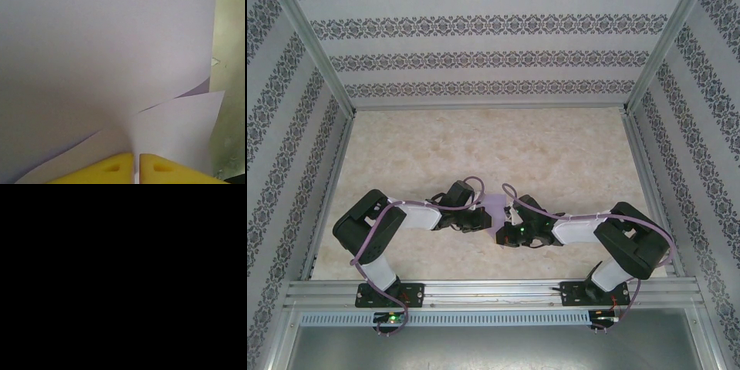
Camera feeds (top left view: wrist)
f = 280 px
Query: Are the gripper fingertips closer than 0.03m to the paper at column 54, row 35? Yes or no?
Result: no
